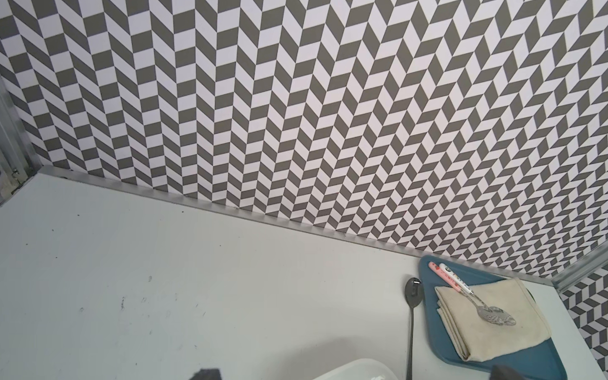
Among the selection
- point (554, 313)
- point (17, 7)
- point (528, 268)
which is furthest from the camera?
point (528, 268)

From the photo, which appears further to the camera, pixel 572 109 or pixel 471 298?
pixel 471 298

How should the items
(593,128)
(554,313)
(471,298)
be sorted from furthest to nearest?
(554,313) → (471,298) → (593,128)

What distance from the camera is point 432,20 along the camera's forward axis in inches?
14.10

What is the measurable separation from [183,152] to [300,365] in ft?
1.202

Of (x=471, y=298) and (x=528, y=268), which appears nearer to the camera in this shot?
(x=471, y=298)

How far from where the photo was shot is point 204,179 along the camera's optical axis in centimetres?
53.0

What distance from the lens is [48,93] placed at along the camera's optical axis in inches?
17.73

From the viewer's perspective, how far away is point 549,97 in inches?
15.95

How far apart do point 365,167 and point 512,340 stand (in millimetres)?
439

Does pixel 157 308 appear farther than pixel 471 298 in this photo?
No

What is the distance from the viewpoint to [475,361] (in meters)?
0.456

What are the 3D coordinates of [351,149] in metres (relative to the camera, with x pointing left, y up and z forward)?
(-0.085, 0.062, 0.481)

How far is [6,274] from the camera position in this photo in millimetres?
397

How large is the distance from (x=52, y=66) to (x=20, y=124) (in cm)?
12.0

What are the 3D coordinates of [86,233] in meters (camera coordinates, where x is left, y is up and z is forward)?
(0.324, -0.065, 0.461)

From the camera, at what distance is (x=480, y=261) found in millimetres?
654

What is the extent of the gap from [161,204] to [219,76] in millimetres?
250

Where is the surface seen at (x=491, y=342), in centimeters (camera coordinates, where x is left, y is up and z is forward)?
(-36.1, -27.6, 48.3)

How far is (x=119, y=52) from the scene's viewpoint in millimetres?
409

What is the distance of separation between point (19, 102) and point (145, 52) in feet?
0.693

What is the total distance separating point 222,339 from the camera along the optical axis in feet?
1.301

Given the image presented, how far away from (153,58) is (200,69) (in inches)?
2.30
